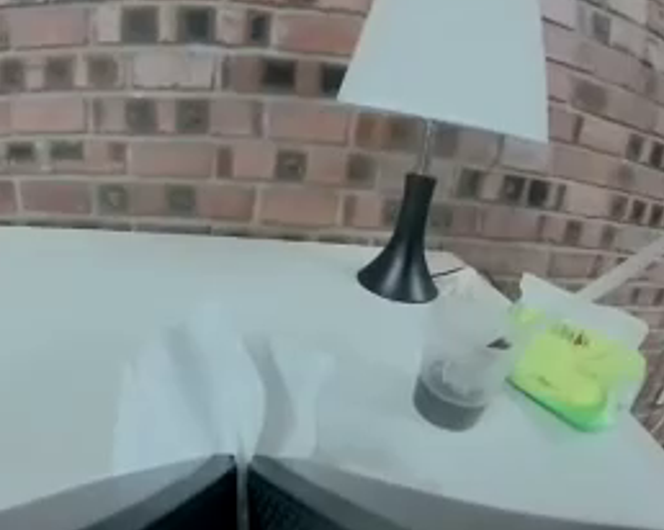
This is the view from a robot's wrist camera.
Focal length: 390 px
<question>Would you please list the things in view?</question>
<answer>I can see a lamp with a white shade and black base, a clear cup-like container with something dark in it, a yellow-green packet, a thin white tissue-like item, a white surface, a brick wall and the gripper's dark tips.</answer>
<question>The green packet at x=575, y=369 and the spot at pixel x=353, y=145: how much farther off is the second one, in centimetres? Digits only.</question>
<answer>23.8</answer>
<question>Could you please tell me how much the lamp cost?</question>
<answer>I'm sorry, but I can't tell the lamp's price from the photo.</answer>
<question>Distance, the spot at pixel x=521, y=433 to the green packet at x=575, y=369, in centimetres? Digits only.</question>
<answer>7.8</answer>
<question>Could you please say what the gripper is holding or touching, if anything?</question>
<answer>Apparently a thin, white, tissue-like item.</answer>
